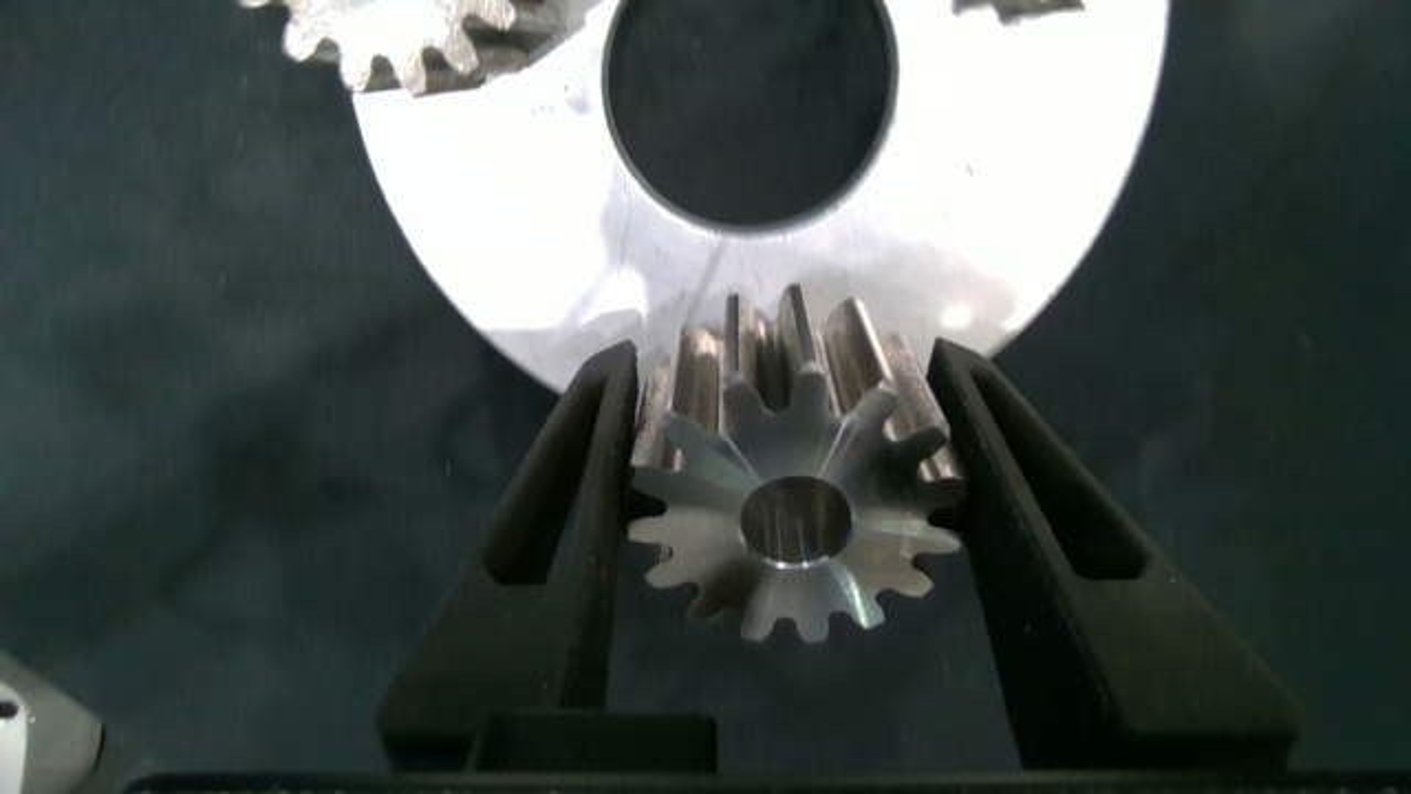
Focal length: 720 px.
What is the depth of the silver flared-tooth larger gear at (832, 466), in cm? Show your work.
Real size ≈ 4.4 cm
Endpoints: (633, 454), (959, 474)
Apparent size = √((959 - 633)² + (474 - 454)²) = 327 px
Depth = focal length × real size / apparent size = 720 × 4.4 / 327 = 9.7 cm
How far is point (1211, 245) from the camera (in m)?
0.14
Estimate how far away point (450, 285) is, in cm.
14.1
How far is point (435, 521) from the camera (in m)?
0.18
